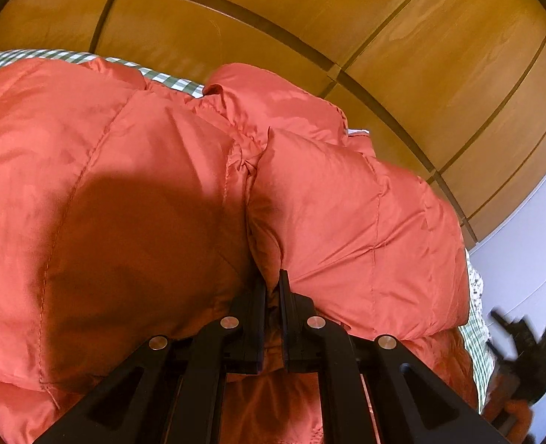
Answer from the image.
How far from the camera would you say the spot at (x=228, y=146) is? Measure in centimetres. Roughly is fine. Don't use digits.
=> Fifteen centimetres.
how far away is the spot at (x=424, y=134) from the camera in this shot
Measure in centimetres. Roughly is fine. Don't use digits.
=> Forty centimetres.
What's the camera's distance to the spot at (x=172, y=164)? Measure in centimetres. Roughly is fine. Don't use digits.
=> Eleven centimetres.
